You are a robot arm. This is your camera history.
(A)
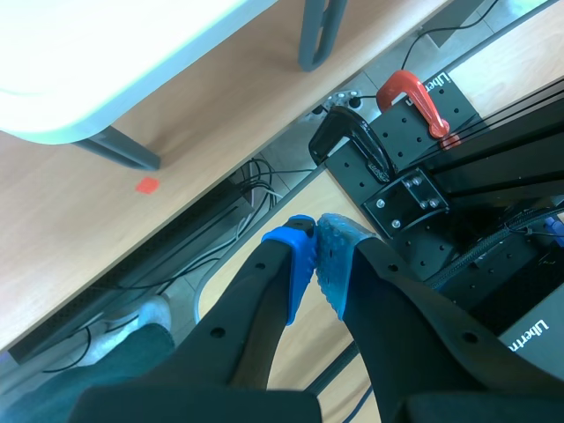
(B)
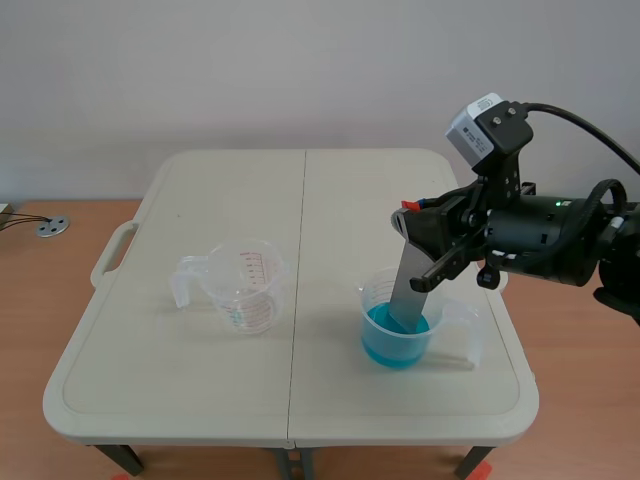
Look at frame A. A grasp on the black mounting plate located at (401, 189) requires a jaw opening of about 52 mm.
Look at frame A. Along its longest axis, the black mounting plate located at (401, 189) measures 79 mm.
